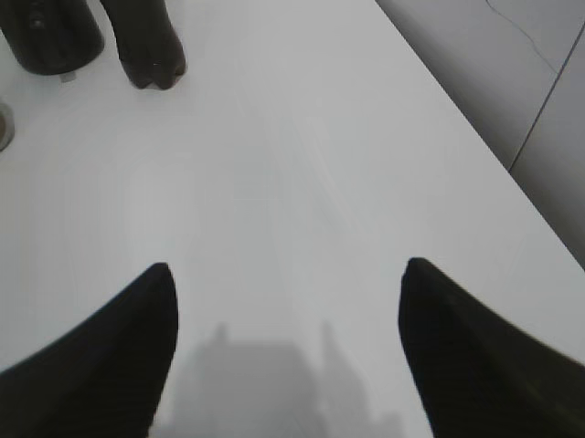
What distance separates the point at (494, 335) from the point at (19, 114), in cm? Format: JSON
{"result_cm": 40.2}
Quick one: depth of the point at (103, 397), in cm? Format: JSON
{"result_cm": 7.9}
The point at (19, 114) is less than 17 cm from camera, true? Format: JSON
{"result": false}
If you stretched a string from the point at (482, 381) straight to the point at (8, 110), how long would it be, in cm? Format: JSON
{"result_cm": 41.5}
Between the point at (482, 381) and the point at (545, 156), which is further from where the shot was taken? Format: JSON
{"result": "point at (545, 156)"}
